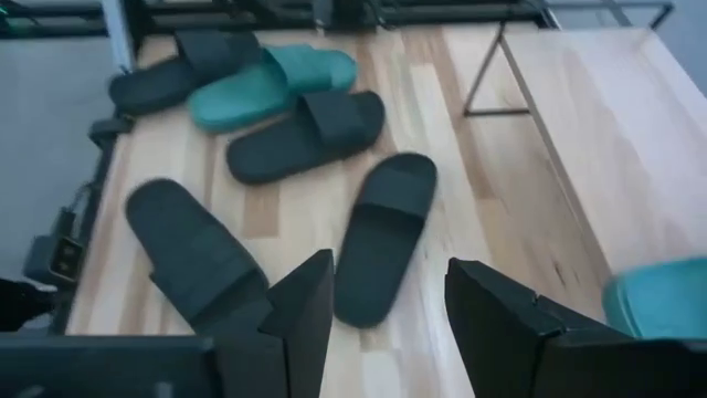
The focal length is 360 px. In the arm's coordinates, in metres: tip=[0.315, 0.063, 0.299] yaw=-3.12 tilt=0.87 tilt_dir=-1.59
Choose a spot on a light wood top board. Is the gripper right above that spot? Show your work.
Light wood top board: at (620, 104)
Going straight down, the gripper lands at: (352, 361)
Offset right in the image ≈ 0.284 m
Offset up in the image ≈ 0.242 m
Image right, in the arm's axes = (cos(yaw), sin(yaw)) = (cos(-3.12), sin(-3.12)) = (-1.000, -0.022)
Image up, in the arm's axes = (-sin(yaw), cos(yaw)) = (0.022, -1.000)
Move = offset right * image right + offset up * image up = 0.284 * (-1.000, -0.022) + 0.242 * (0.022, -1.000) = (-0.279, -0.248) m
Target = tip + move = (0.315, 0.063) + (-0.279, -0.248) = (0.036, -0.185) m
Length of the move = sqrt((-0.279)^2 + (-0.248)^2) = 0.373 m
Lined up (within 0.02 m)? 0.373 >= 0.02, so no
